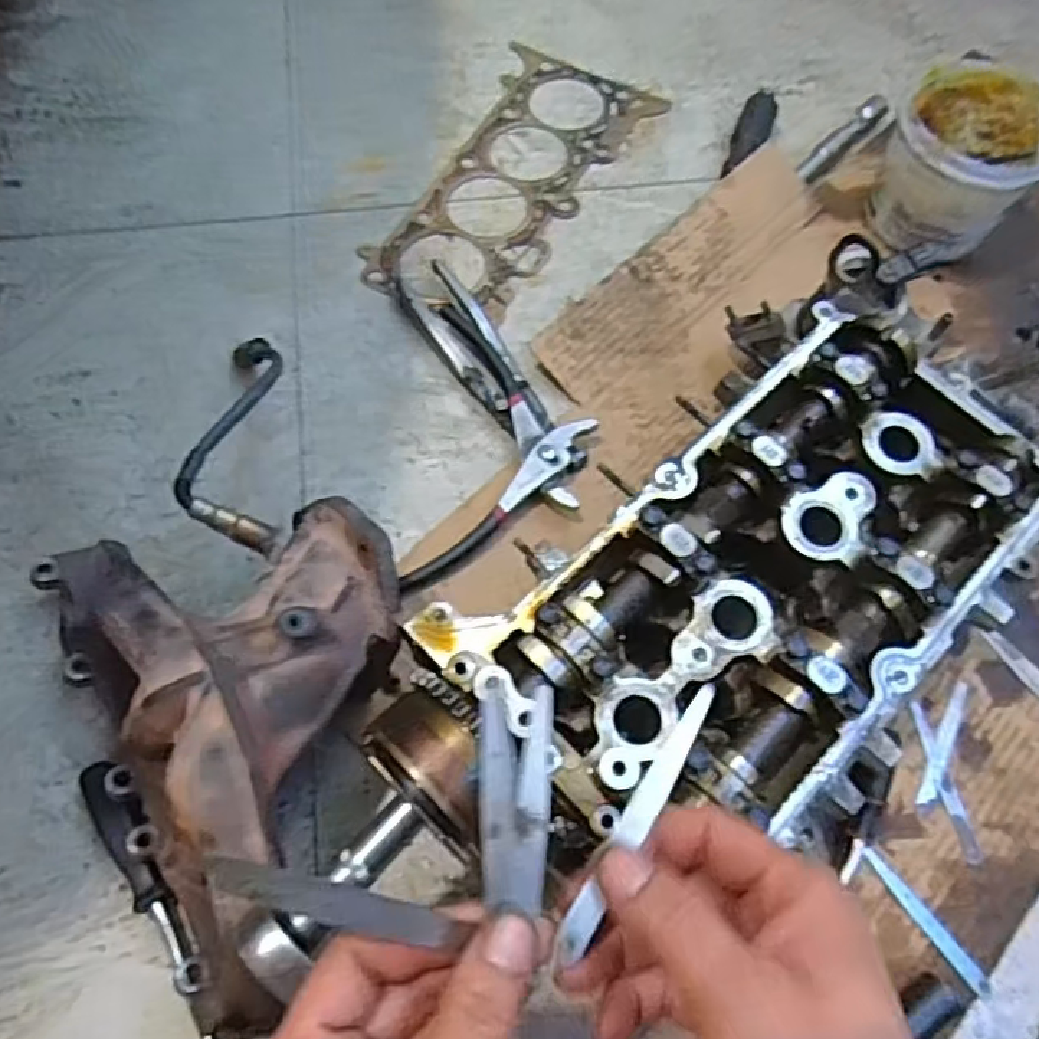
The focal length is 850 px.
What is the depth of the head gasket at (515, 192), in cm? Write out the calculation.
Edge pixels: (562, 59), (388, 295)
True size: about 25.9 cm
Size in pixels = sqrt((562 - 388)^2 + (295 - 59)^2) = 293 px
Depth = focal length * true size / size in pixels = 850 * 25.9 / 293 = 75.1 cm
